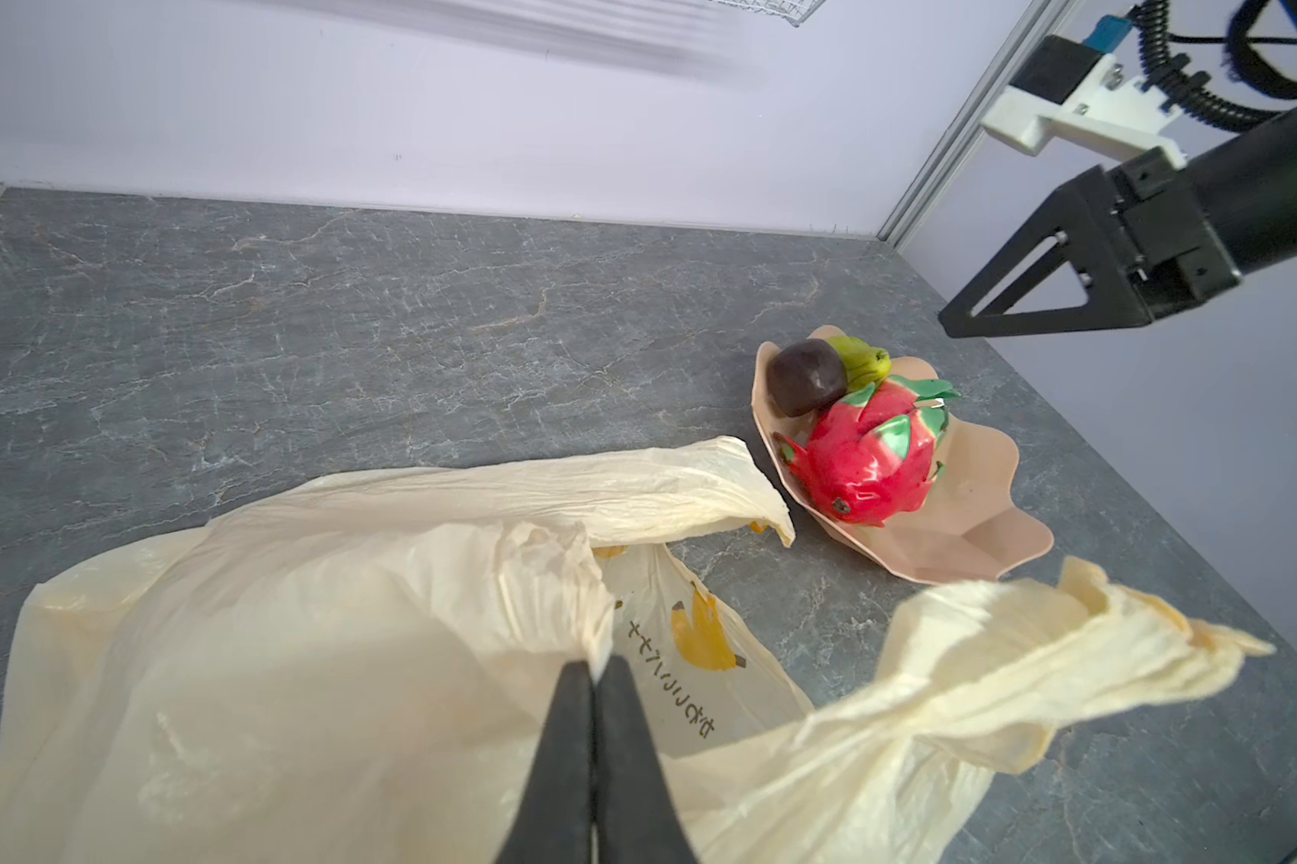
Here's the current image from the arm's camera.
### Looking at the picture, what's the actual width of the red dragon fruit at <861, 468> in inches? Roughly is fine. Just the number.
5

